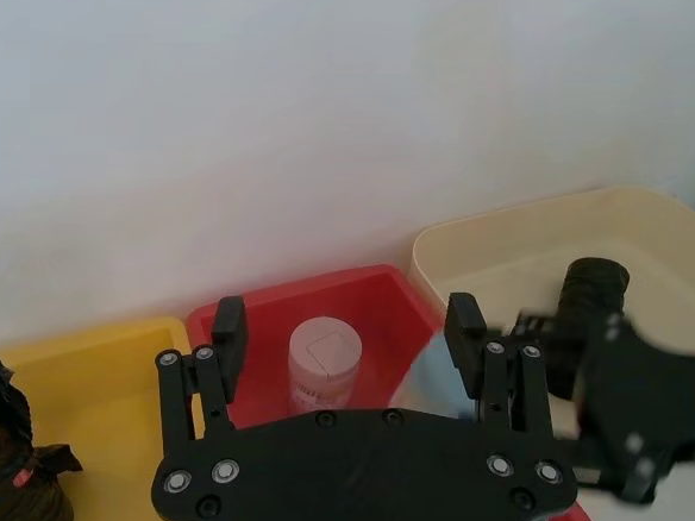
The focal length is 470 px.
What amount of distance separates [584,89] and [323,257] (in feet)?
1.02

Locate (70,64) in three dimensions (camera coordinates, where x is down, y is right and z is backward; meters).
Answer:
(-0.096, -0.135, -0.224)

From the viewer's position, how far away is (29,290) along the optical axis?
0.907 ft

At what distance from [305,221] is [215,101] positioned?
12.2 cm

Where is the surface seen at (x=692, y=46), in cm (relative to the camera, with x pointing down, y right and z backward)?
(-23.1, 37.3, -52.0)

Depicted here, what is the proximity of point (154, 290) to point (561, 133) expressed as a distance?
42.3 centimetres

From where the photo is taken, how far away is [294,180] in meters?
0.34

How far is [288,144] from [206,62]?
3.09 inches

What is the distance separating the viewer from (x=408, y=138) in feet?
1.24

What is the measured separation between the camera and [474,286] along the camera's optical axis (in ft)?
1.73

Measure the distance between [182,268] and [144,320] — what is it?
51 millimetres

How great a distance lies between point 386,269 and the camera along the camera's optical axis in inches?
16.98

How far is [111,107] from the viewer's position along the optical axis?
9.66 inches

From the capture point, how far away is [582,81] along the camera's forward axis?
46.0cm

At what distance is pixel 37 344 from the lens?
0.989ft

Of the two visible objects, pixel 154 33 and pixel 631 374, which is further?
pixel 154 33

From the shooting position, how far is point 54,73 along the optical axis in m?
0.22

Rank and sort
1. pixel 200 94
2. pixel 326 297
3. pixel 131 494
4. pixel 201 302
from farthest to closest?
pixel 326 297 → pixel 201 302 → pixel 131 494 → pixel 200 94

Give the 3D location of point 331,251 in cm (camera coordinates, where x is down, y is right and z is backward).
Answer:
(-0.8, -1.4, -40.7)

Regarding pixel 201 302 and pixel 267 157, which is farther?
pixel 201 302

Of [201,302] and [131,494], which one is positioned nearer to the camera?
[131,494]

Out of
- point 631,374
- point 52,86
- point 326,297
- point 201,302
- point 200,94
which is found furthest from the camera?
point 326,297

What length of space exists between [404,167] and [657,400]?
261 mm
